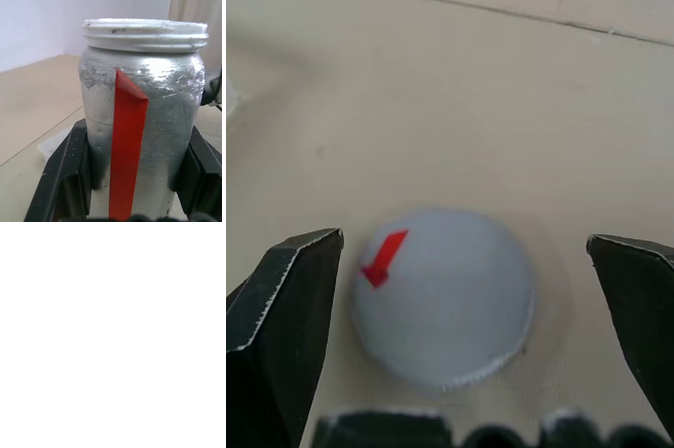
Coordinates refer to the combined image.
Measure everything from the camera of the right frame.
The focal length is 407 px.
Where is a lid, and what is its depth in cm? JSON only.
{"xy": [443, 294], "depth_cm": 9.6}
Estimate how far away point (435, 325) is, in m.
0.093
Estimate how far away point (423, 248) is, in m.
0.104
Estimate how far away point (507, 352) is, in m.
0.091
